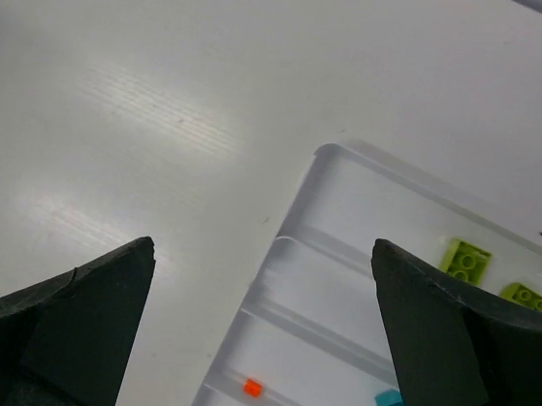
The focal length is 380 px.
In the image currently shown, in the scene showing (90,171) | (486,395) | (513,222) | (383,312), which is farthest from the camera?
(90,171)

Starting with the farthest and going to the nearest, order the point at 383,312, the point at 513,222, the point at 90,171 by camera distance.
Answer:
the point at 90,171 → the point at 513,222 → the point at 383,312

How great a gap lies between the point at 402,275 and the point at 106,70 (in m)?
0.388

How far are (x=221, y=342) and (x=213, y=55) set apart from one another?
11.31 inches

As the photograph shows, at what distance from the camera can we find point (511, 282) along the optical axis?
0.360m

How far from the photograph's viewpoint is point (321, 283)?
0.375 metres

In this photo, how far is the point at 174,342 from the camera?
395 millimetres

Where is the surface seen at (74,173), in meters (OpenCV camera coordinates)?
(-0.208, -0.031, 0.401)

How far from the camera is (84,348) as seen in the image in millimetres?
97

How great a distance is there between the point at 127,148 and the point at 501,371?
0.391 m

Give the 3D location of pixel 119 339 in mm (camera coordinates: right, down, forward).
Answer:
(-47, 43, 119)

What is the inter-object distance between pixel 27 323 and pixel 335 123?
336 mm

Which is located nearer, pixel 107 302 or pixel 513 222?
pixel 107 302

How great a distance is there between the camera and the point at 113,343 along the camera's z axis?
11.5 cm

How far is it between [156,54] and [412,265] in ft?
1.197

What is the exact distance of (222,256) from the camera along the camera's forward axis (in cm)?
38.8

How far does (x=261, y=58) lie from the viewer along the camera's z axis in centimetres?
38.1

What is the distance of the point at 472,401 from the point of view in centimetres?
7.3

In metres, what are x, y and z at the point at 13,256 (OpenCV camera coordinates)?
(-0.278, 0.057, 0.410)

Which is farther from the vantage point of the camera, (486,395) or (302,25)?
(302,25)

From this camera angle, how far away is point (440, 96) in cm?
36.5

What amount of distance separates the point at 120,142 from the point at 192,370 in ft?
0.812
